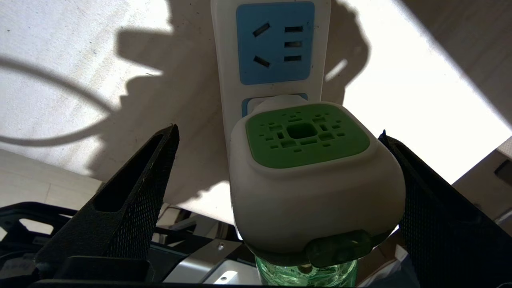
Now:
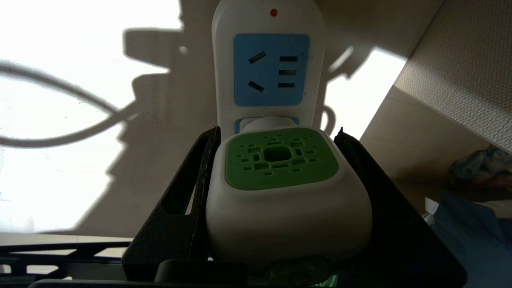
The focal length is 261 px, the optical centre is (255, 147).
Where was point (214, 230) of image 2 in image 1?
on the gripper
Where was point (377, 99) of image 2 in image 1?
[483, 155]
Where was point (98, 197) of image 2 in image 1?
hidden
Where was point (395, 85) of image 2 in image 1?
[501, 148]
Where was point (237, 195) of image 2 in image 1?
on the gripper
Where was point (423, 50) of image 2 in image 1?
out of view
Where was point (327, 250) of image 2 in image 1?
on the gripper
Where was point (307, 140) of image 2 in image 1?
on the gripper
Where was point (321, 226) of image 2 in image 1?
on the gripper
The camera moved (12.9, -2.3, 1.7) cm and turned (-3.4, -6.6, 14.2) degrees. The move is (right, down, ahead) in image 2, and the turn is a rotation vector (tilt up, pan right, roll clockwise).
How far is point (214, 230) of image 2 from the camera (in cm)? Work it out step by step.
In image 1: it moves with the camera, so can't triangulate
Depth ≈ 7.1 cm
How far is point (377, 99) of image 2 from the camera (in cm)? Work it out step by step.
In image 1: (483, 155)
Lens distortion: small
With the camera's turn undone = (483, 155) rotated by (3.4, 6.6, -14.2) degrees = (536, 72)
Disparity in x = 536 − 377 = 159 px
Pixels from centre = 536 − 255 = 281 px
Depth = (focal length × move right − pixels from centre × move ahead) ÷ disparity = (261 × 12.9 − 281 × 1.7) ÷ 159 = (3366.9 − 477.7) ÷ 159 = 2889.2 ÷ 159 = 18.2 cm
